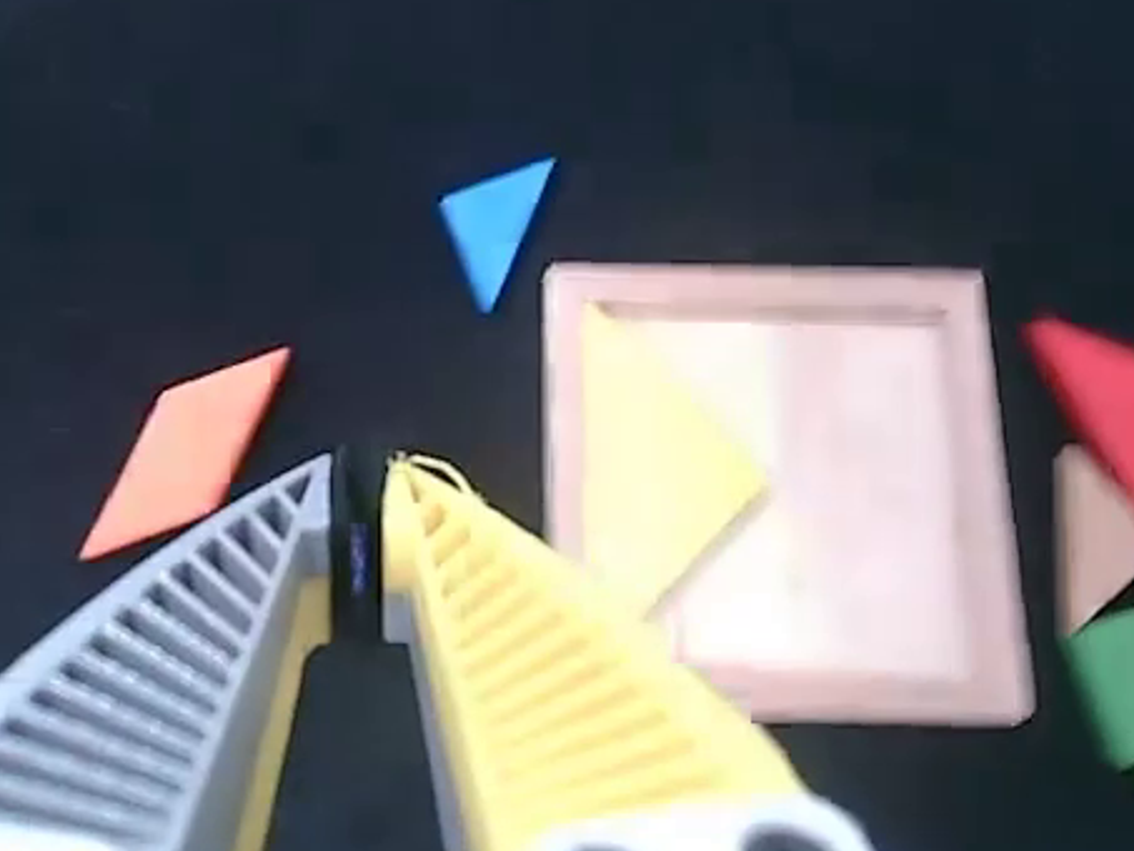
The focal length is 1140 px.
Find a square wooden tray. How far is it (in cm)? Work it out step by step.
Pixel: (769, 291)
Edges: (788, 269), (788, 719)
Span in pixels = 719 − 269 = 450 px
True span ≈ 12.0 cm
Depth = focal length × true span / span in pixels = 1140 × 12.0 / 450 = 30.4 cm
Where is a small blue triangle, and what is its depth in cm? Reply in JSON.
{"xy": [496, 224], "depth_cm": 32.4}
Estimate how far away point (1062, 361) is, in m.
0.32
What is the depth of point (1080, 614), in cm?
30.5
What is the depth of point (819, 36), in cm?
33.8
